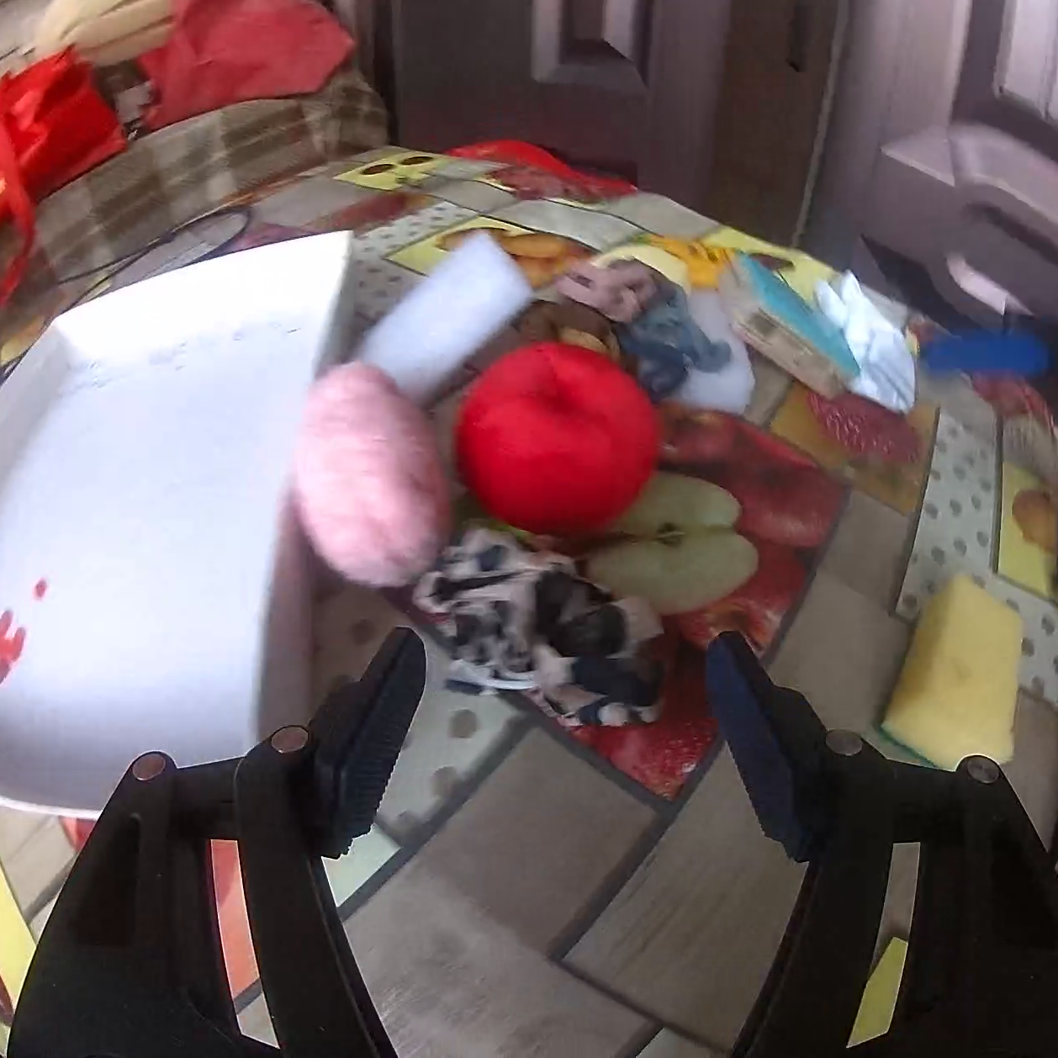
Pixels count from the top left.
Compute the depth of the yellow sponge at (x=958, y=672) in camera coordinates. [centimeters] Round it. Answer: 12 centimeters.
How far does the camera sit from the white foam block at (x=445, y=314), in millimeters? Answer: 184 millimeters.
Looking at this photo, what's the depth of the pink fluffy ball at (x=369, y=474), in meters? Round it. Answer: 0.13 meters.
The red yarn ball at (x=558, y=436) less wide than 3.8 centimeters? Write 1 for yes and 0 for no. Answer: 0
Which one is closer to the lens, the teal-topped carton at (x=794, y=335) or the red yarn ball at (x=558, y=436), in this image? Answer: The red yarn ball.
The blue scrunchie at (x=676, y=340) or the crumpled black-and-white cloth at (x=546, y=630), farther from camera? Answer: The blue scrunchie.
